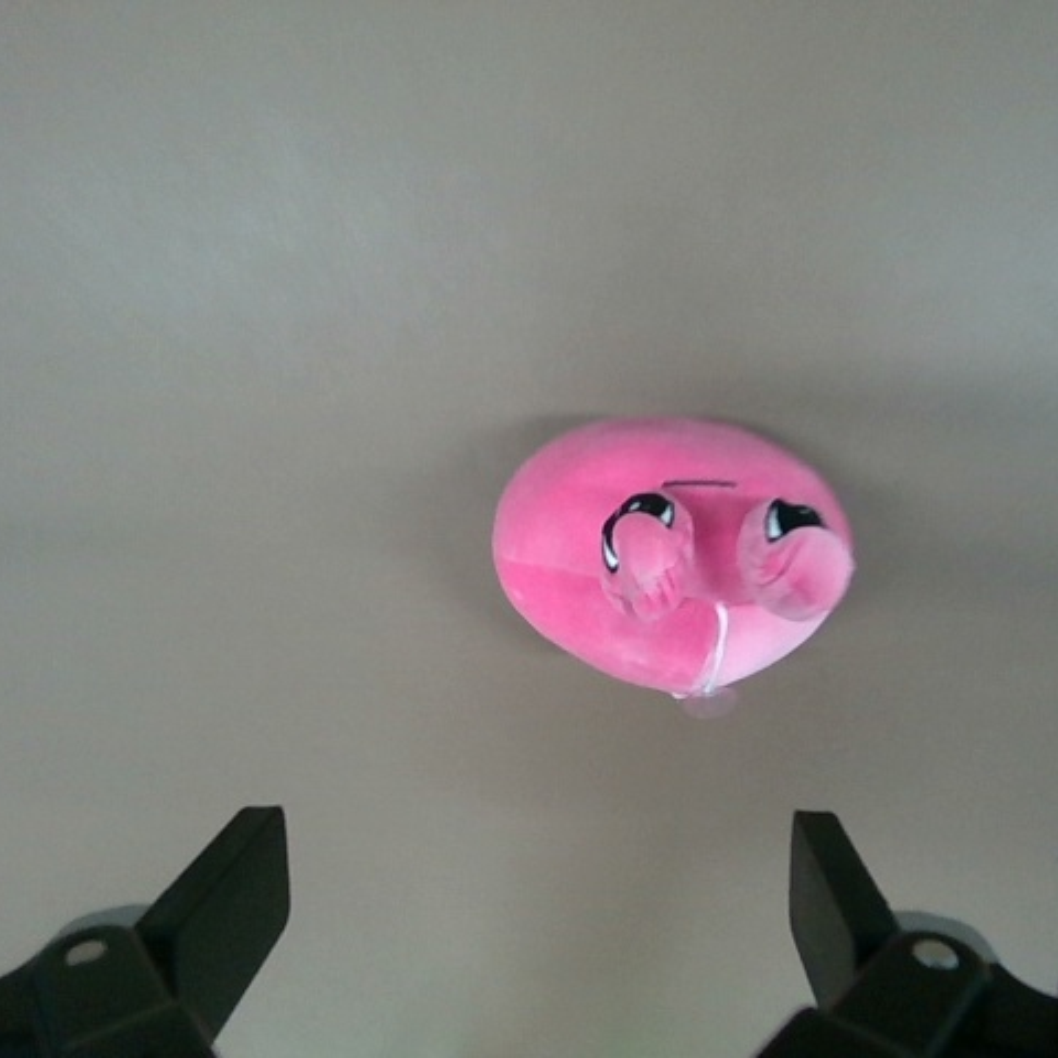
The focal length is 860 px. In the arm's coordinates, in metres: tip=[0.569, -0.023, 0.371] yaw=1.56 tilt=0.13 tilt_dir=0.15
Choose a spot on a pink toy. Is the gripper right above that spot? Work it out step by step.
Pink toy: pixel (668, 558)
Spot straight below the gripper: (560, 550)
Error right in the image: about 0.046 m
Error up in the image: about 0.011 m
Image right, in the arm's axes = (cos(yaw), sin(yaw)) = (cos(1.56), sin(1.56)) = (0.011, 1.000)
Image up, in the arm's axes = (-sin(yaw), cos(yaw)) = (-1.000, 0.011)
Move = error right * image right + error up * image up = 0.046 * (0.011, 1.000) + 0.011 * (-1.000, 0.011) = (-0.010, 0.046) m
Target = tip + move = (0.569, -0.023) + (-0.010, 0.046) = (0.559, 0.023) m
Distance to move = sqrt((-0.010)^2 + 0.046^2) = 0.047 m
Lined up (within 0.02 m)? 0.047 >= 0.02, so no
